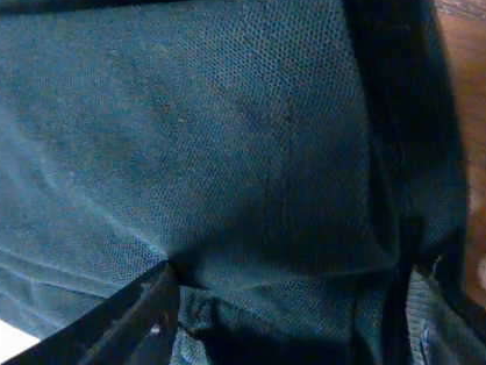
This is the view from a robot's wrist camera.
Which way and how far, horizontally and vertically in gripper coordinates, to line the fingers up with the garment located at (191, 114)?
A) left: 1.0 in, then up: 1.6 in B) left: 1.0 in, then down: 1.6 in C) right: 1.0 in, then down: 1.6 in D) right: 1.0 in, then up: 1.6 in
A
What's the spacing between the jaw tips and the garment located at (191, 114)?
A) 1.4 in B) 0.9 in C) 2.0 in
C
